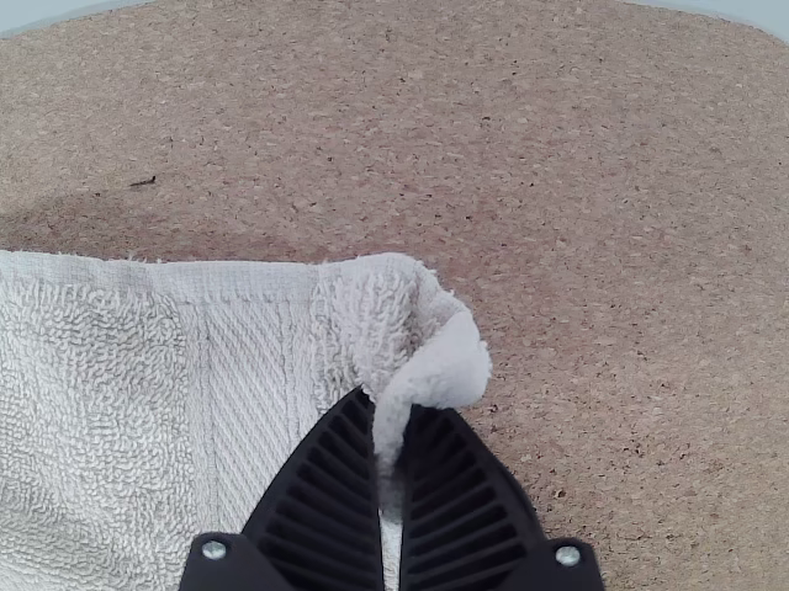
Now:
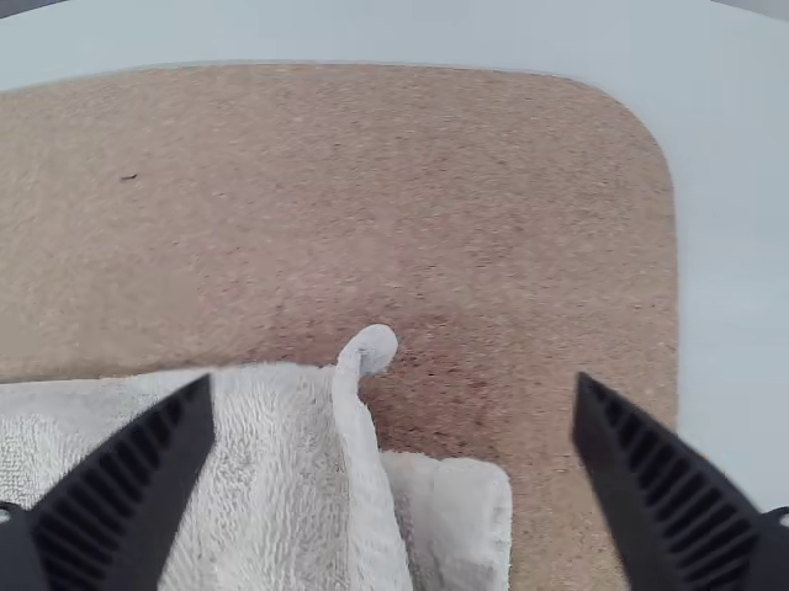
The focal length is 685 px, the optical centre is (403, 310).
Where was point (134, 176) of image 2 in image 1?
[151, 179]
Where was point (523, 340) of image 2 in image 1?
[756, 401]
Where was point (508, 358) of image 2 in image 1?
[742, 428]
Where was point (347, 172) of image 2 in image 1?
[511, 164]
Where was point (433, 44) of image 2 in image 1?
out of view
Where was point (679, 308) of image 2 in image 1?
out of view
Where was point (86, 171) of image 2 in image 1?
[69, 175]
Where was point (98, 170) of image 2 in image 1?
[87, 172]
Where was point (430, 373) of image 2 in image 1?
[657, 462]
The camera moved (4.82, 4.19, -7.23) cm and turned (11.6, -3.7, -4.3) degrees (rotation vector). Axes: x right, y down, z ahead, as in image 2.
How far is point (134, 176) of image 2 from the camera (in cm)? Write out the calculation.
In image 1: (151, 179)
Lens distortion: too large to triangulate
Depth ≈ 21.1 cm
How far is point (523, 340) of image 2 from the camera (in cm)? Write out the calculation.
In image 1: (756, 401)
Lens distortion: too large to triangulate
Depth ≈ 18.7 cm
